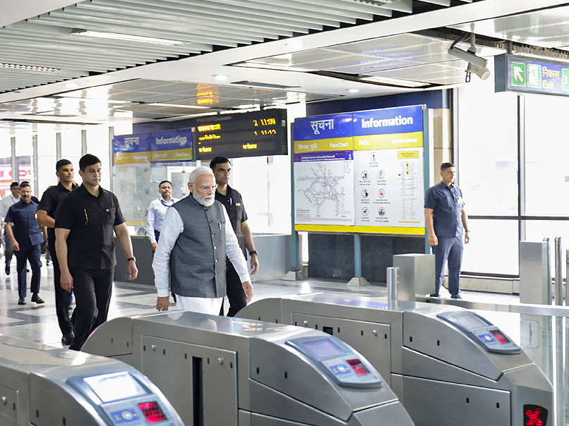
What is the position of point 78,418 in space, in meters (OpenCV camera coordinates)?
(-0.48, 0.48, 1.83)

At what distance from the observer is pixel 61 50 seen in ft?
24.7

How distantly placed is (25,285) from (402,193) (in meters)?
4.97

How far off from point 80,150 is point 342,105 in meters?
7.77

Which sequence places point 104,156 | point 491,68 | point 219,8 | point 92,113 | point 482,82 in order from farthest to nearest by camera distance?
1. point 104,156
2. point 92,113
3. point 482,82
4. point 491,68
5. point 219,8

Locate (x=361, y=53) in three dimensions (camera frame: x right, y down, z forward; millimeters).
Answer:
(763, -1573, 7925)

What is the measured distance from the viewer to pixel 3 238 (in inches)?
629

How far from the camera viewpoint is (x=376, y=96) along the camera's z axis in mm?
11383

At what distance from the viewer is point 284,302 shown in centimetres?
341

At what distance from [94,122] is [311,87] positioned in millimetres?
5642

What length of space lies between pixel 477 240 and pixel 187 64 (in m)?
5.21

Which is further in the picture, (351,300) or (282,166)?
(282,166)

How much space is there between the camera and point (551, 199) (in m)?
10.8

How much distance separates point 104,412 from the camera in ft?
6.00

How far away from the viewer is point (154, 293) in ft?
35.7

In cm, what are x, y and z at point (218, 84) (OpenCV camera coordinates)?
(-81, -158, 981)

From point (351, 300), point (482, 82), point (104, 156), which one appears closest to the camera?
point (351, 300)

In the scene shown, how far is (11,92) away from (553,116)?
7186mm

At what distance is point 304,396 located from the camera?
8.09 ft

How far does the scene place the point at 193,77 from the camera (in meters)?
9.24

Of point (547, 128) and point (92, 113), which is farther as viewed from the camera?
point (92, 113)

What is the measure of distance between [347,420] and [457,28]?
530 cm
